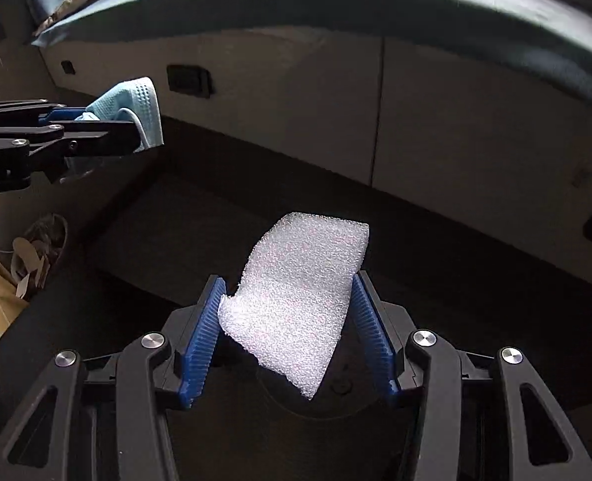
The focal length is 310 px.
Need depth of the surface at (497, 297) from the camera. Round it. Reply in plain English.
By my estimate, the surface at (497, 297) is 0.63 m from the camera.
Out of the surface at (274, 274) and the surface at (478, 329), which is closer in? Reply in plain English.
The surface at (274, 274) and the surface at (478, 329) differ in depth, and the closer of them is the surface at (274, 274).
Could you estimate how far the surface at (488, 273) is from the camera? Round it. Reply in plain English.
From the viewpoint of this photo, the surface at (488, 273) is 0.59 m away.
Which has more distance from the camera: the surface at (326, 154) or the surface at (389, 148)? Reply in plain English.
Ranking the surface at (389, 148) and the surface at (326, 154) by depth, the farther comes out as the surface at (326, 154).
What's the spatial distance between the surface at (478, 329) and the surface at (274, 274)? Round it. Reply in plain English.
distance from the surface at (478, 329) to the surface at (274, 274) is roughly 0.83 m
